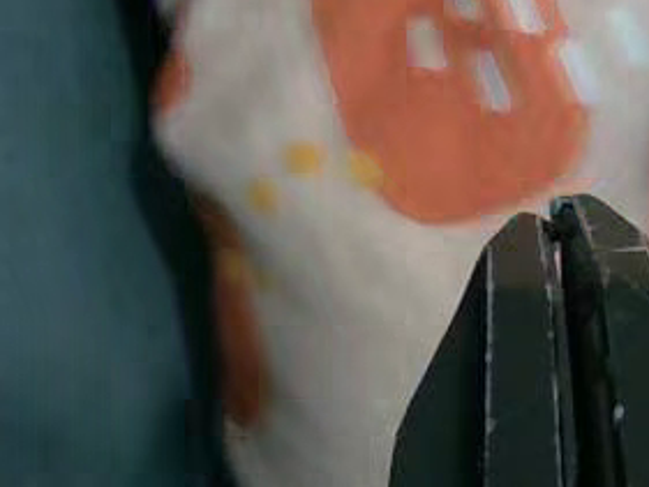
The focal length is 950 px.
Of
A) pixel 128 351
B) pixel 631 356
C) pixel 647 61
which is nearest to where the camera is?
pixel 631 356

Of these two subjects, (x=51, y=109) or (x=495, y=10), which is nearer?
(x=495, y=10)

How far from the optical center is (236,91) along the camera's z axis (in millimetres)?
222

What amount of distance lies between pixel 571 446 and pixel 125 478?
20.4cm

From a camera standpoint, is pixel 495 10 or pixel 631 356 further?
pixel 495 10

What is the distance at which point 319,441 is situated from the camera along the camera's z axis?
215mm

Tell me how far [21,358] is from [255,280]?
2.38 inches

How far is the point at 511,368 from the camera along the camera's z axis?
0.08m

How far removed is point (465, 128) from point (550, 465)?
0.14 metres

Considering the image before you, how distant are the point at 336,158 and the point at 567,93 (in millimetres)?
53

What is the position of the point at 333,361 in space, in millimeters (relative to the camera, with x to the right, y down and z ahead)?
(3, 25, 211)

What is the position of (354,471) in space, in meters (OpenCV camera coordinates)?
(0.007, 0.049, 0.210)

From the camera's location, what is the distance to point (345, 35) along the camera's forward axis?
21.6 centimetres

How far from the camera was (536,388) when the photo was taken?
0.250 ft

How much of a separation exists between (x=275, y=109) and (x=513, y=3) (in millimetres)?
60

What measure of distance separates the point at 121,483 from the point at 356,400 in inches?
3.24

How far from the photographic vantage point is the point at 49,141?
277 mm

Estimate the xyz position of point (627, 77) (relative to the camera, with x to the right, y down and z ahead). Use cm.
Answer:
(6.6, -3.6, 19.7)

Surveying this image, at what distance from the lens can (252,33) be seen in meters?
0.22

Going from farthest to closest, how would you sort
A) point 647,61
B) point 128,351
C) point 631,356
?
point 128,351
point 647,61
point 631,356

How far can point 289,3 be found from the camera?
0.726ft

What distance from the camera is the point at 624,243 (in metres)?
0.09

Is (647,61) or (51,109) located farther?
(51,109)
